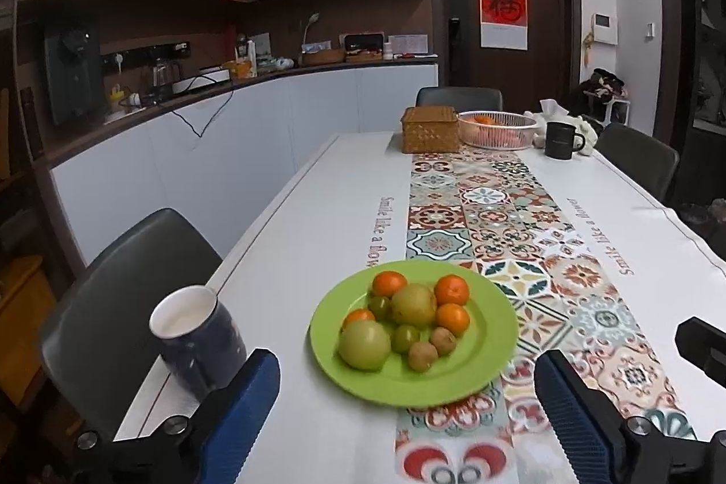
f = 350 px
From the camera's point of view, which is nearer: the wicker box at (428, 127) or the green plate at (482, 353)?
green plate
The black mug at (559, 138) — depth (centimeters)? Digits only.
87.9
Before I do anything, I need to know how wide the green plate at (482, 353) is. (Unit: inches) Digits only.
8.5
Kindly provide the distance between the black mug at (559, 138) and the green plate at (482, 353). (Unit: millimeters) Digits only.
776
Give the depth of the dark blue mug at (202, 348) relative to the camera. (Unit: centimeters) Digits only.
27.4
